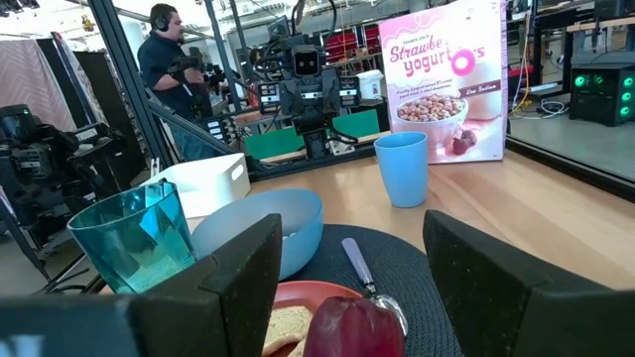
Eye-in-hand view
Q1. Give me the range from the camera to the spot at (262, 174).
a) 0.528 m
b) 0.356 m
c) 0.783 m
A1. c

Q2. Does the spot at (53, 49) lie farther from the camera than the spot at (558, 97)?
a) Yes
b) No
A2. b

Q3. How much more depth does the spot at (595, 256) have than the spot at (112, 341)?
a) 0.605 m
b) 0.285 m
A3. b

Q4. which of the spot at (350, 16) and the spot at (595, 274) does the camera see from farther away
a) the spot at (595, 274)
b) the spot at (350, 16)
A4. b

